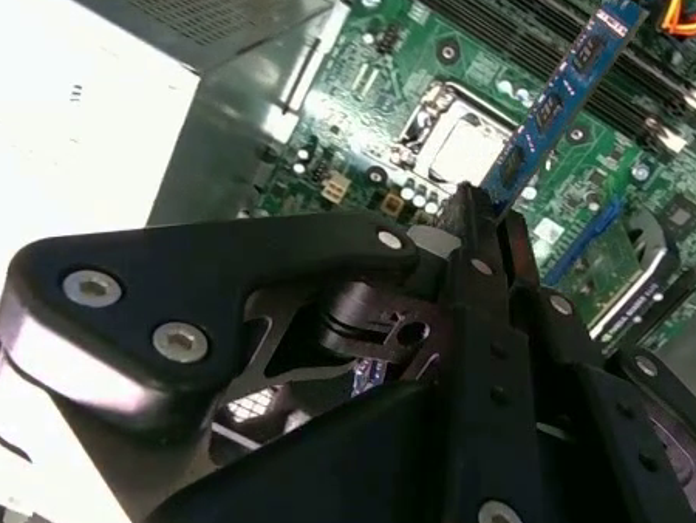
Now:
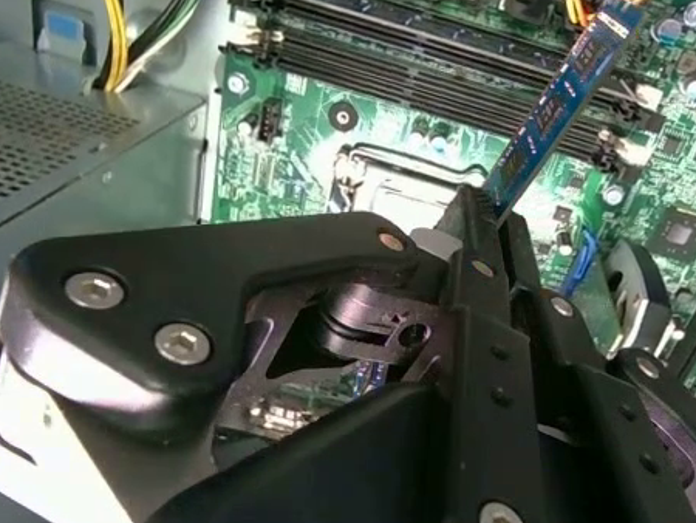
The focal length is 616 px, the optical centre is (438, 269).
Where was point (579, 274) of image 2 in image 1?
[599, 228]
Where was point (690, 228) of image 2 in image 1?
[689, 214]
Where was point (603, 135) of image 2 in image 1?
[650, 122]
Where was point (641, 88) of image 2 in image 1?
[694, 92]
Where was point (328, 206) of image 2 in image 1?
[410, 125]
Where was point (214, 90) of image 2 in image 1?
out of view
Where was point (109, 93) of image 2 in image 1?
out of view
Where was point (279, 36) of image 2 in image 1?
out of view
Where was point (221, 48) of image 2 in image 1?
out of view
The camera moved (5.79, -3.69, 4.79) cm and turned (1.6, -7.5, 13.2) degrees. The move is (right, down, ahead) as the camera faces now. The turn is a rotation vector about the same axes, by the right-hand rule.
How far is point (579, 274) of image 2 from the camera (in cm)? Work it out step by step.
Same point in image 1: (599, 228)
Lens distortion: small
Corrected for the turn = (599, 228) rotated by (-1.6, 7.5, -13.2) degrees = (675, 197)
Parallax in x = 675 − 579 = 96 px
Pixels from centre = 675 − 438 = 237 px
Depth = (focal length × move right − pixels from centre × move ahead) ÷ parallax = (616 × 5.79 − 237 × 4.79) ÷ 96 = (3566.64 − 1135.23) ÷ 96 = 2431.41 ÷ 96 = 25.3 cm
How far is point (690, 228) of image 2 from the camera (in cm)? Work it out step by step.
Same point in image 1: (689, 214)
Lens distortion: small
Corrected for the turn = (689, 214) rotated by (-1.6, 7.5, -13.2) degrees = (768, 159)
Parallax in x = 768 − 690 = 78 px
Pixels from centre = 768 − 438 = 330 px
Depth = (focal length × move right − pixels from centre × move ahead) ÷ parallax = (616 × 5.79 − 330 × 4.79) ÷ 78 = (3566.64 − 1580.7) ÷ 78 = 1985.94 ÷ 78 = 25.5 cm
